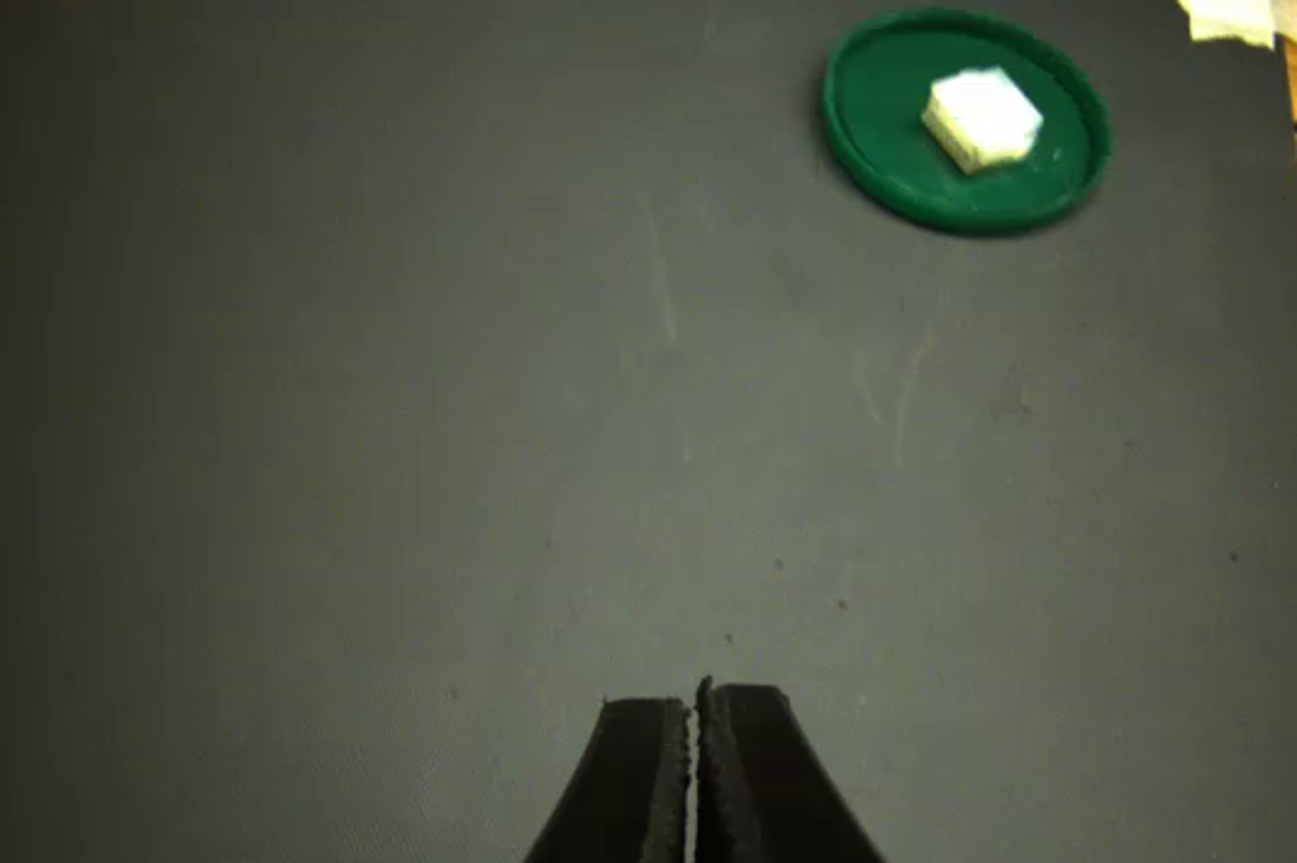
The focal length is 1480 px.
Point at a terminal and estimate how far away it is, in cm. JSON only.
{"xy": [978, 113], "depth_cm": 42.6}
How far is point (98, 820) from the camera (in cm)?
30.7
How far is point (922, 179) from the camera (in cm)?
42.8
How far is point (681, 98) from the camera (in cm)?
42.9
